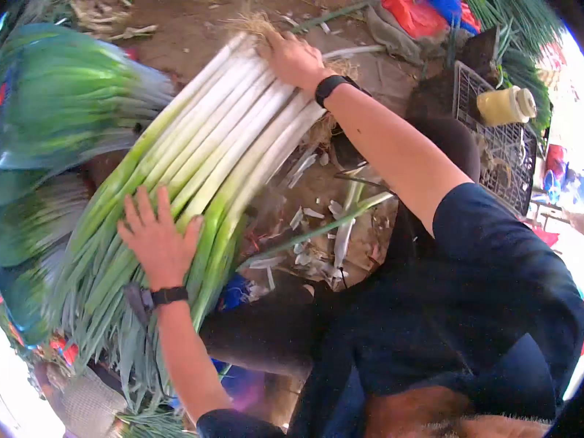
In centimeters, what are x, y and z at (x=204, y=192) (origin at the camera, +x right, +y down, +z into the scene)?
(-14.5, -4.5, 35.1)

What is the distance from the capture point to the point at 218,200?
0.365 metres

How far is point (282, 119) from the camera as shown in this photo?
36.2cm

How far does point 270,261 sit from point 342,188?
36.5 centimetres

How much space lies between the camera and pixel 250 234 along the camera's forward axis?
0.796m

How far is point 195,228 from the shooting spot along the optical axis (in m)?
0.357

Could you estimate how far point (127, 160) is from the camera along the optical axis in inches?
13.10

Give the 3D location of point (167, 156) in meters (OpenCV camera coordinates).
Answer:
(-0.215, -0.109, 0.337)

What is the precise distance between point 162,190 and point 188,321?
0.721ft

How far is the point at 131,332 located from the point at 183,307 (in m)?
0.181

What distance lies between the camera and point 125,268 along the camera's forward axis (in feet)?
1.029

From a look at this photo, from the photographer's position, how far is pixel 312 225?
78.4 centimetres

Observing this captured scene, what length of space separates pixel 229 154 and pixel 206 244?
0.514 feet

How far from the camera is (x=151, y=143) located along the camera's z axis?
13.17 inches

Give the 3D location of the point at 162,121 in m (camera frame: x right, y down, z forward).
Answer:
(-0.238, -0.182, 0.335)

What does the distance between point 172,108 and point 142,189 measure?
0.159 metres

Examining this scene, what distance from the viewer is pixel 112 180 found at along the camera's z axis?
12.87 inches
